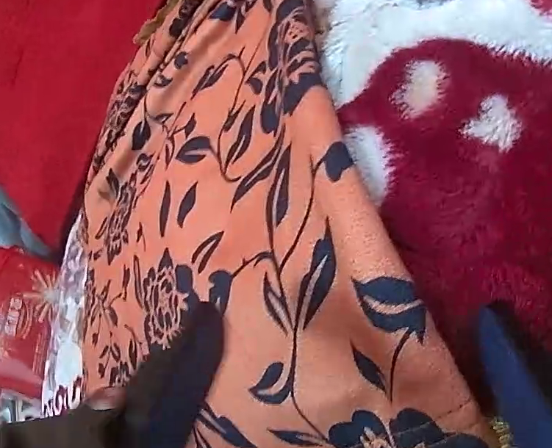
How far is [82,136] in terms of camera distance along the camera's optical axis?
726mm

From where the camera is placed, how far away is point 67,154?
0.771 meters

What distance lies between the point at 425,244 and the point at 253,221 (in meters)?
0.079

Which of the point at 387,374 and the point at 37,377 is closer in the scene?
the point at 387,374

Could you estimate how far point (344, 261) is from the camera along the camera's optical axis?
0.138 metres

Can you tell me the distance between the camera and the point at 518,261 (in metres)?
0.109

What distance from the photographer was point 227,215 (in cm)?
21.0

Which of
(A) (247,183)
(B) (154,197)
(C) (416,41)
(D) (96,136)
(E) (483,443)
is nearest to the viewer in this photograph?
(E) (483,443)

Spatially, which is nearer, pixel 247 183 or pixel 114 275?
pixel 247 183

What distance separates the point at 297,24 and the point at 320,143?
72mm

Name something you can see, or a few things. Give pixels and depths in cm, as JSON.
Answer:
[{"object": "red printed tin", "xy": [8, 316], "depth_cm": 85.2}]

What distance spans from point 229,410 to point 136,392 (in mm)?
104

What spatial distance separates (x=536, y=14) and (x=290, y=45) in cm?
10.6

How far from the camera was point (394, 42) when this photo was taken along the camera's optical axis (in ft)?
0.498

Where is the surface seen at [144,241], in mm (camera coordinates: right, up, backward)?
(-91, -13, -304)

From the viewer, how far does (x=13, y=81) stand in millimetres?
719

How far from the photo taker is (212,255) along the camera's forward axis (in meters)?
0.214

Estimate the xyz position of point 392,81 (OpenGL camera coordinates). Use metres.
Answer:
(0.040, 0.049, -0.148)
